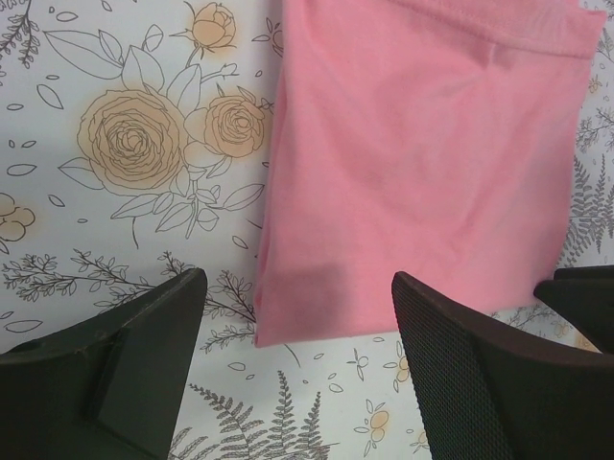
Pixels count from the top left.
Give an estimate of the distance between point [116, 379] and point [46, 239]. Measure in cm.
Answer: 8.4 cm
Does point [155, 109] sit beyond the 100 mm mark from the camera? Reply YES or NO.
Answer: YES
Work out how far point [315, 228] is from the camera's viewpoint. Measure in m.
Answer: 0.167 m
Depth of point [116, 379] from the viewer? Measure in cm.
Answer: 8.0 cm
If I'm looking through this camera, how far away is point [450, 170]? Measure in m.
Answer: 0.197 m
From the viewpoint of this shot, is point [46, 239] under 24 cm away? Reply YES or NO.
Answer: YES
